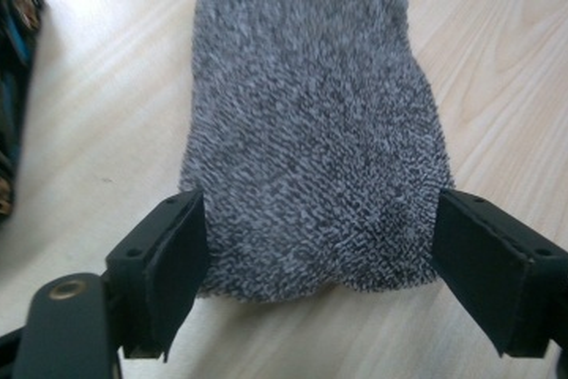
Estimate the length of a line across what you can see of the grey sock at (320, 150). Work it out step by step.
Real size ≈ 9.6 cm
Opposite edges: (186, 150), (445, 150)
Size in pixels = 445 − 186 = 259 px
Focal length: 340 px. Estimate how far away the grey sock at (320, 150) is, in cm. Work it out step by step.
Depth = focal length × real size / size in pixels = 340 × 9.6 / 259 = 12.6 cm
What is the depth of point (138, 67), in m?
0.159
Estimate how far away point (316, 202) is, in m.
0.106
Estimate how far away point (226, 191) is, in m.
0.110
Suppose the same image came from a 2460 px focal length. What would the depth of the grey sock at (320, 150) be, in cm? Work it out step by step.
Depth = focal length × real size / size in pixels = 2460 × 9.6 / 259 = 91.2 cm
